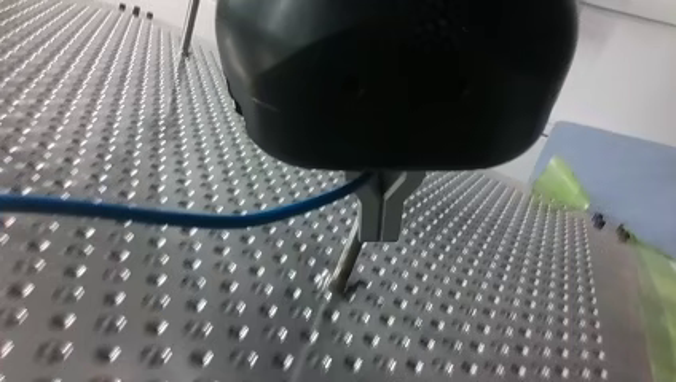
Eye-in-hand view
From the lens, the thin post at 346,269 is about 9 inches away.
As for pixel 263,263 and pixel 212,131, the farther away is pixel 212,131.
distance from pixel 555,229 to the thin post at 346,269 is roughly 12 inches
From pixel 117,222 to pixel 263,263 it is 3 inches.
